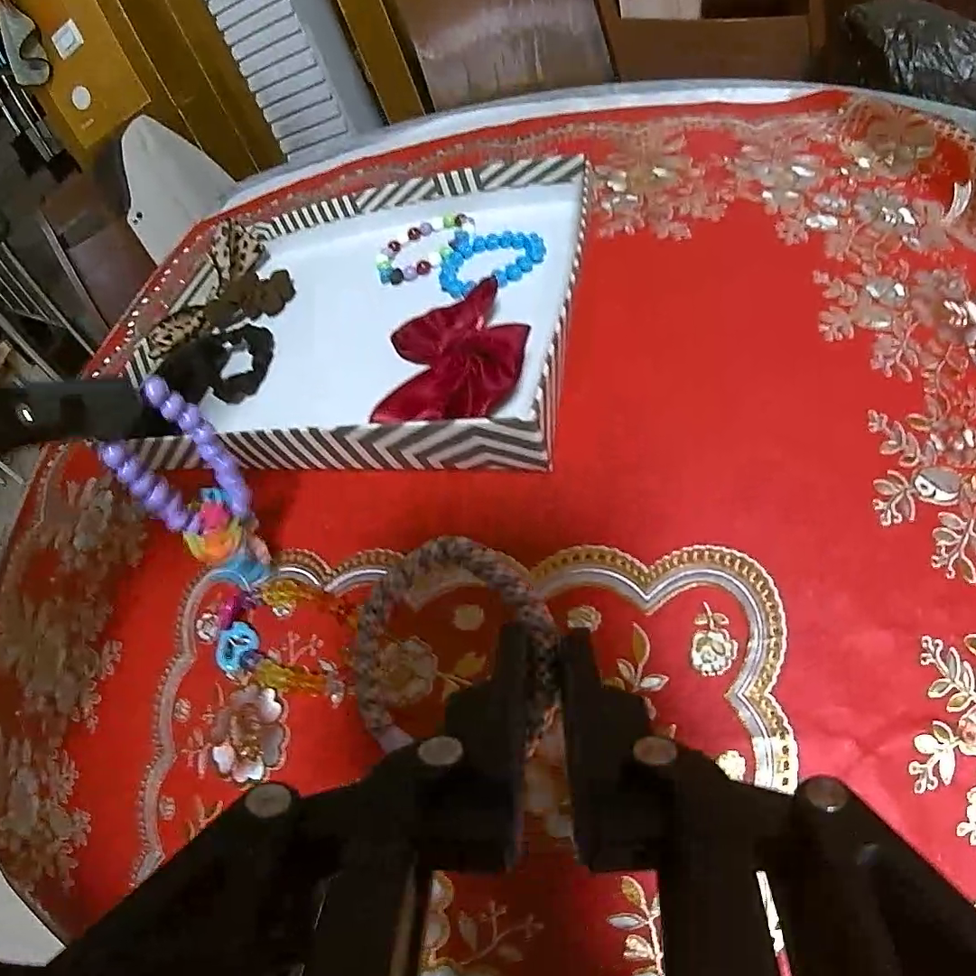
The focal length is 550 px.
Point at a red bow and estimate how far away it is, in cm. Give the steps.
Location: (476, 361)
Edges: (372, 410), (525, 324)
Size in pixels = √((525 - 372)² + (410 - 324)²) = 176 px
True size ≈ 7.9 cm
Distance from the camera = focal length · true size / size in pixels = 550 · 7.9 / 176 = 24.7 cm
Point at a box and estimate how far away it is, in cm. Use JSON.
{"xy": [335, 361], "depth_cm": 30.7}
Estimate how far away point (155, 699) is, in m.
0.219
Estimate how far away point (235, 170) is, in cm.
95.6
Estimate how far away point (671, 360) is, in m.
0.252
